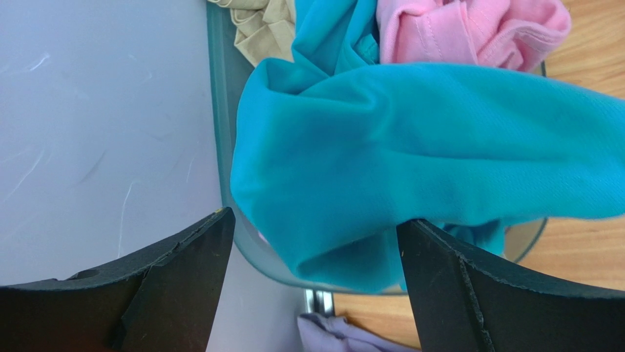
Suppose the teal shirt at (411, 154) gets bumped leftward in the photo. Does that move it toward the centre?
Yes
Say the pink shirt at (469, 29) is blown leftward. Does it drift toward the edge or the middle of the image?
The middle
